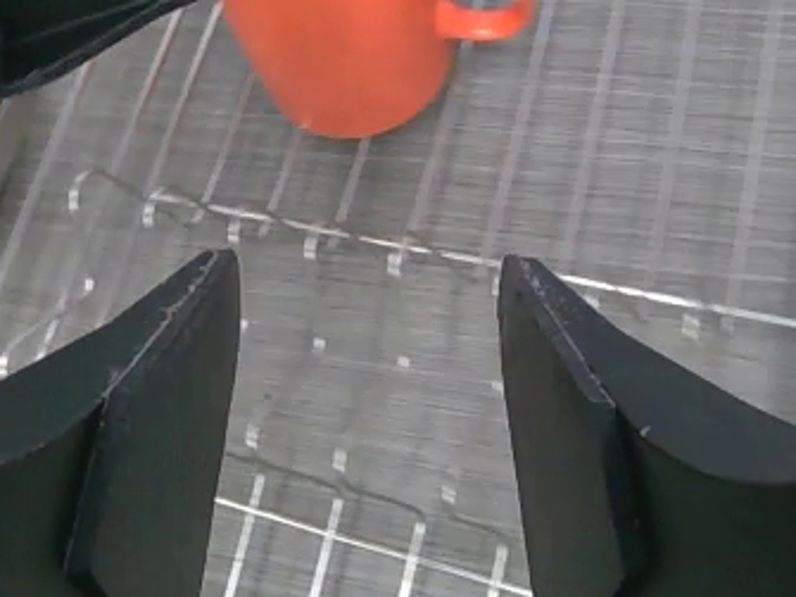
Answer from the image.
Will the fingertips go beyond the orange handled mug if the gripper is pushed forward 3 in?
Answer:
No
to avoid bumping into the orange handled mug, should the gripper go left or right?
Answer:
right
Is the gripper positioned left of the dish rack at pixel column 744, row 124?
Answer:
Yes
